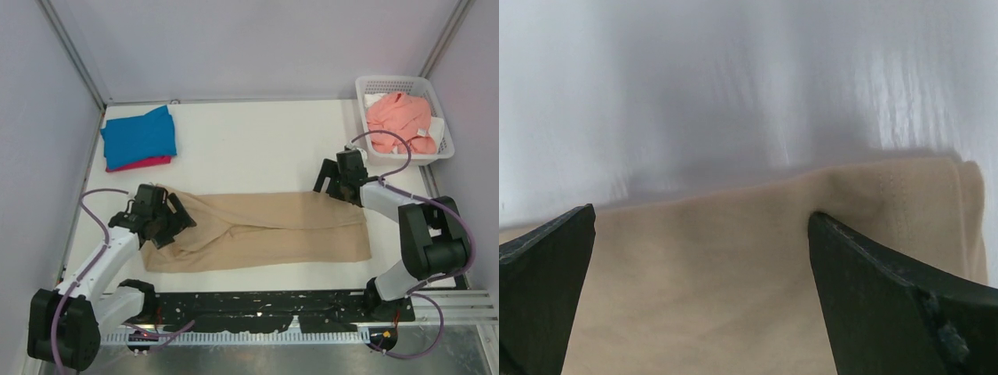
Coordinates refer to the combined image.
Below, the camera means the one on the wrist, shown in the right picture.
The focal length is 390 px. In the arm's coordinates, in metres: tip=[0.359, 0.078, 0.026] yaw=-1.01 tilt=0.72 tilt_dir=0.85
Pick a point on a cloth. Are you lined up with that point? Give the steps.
Cloth: pixel (710, 291)
Spot straight below the gripper: (708, 209)
Error right in the image ≈ 0.001 m
Error up in the image ≈ -0.038 m
Image right, in the arm's axes = (cos(yaw), sin(yaw)) = (cos(-1.01), sin(-1.01)) = (0.532, -0.847)
Image up, in the arm's axes = (-sin(yaw), cos(yaw)) = (0.847, 0.532)
Move = error right × image right + error up × image up = 0.001 × (0.532, -0.847) + (-0.038) × (0.847, 0.532) = (-0.032, -0.021) m
Target = tip + move = (0.359, 0.078) + (-0.032, -0.021) = (0.327, 0.057) m
Length of the move = √((-0.032)² + (-0.021)²) = 0.038 m
Lined up (within 0.02 m)? 0.038 ≥ 0.02, so no
